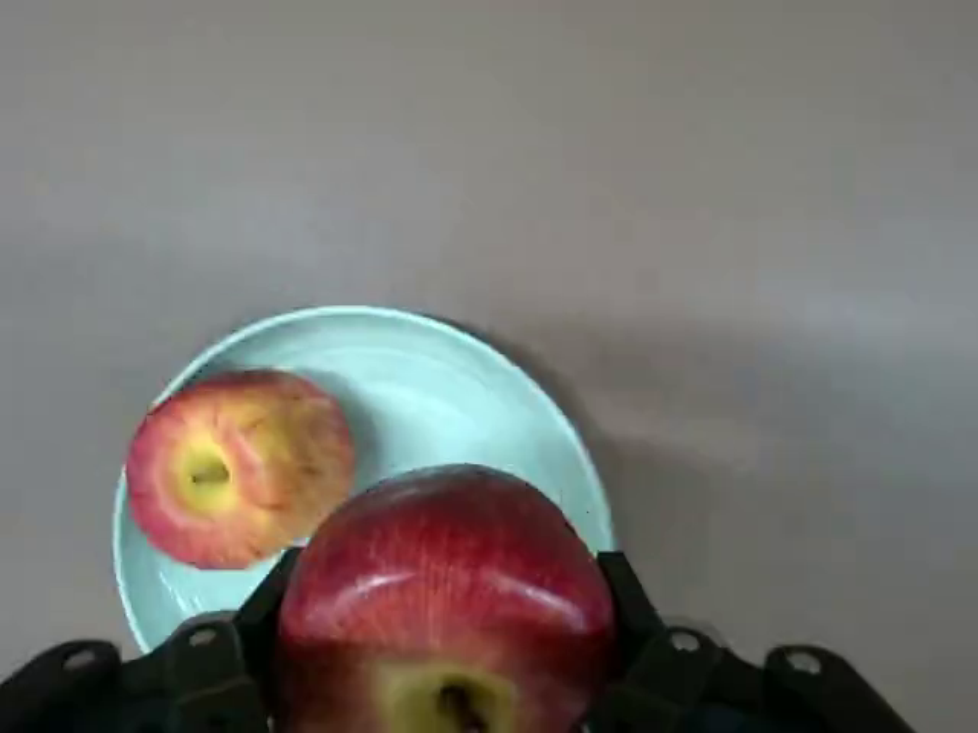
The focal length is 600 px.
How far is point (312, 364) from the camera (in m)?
0.240
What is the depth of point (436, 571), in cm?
11.1
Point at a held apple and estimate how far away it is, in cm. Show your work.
Position in the image: (445, 587)
Endpoints: (283, 600), (612, 600)
Size in pixels = 612 - 283 = 329 px
Real size ~ 6.4 cm
Distance from the camera = focal length * real size / size in pixels = 600 * 6.4 / 329 = 11.7 cm
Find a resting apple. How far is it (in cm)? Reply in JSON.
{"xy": [237, 466], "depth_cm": 19.6}
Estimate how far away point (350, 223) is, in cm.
24.4
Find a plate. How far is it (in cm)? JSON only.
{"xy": [445, 397], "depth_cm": 23.9}
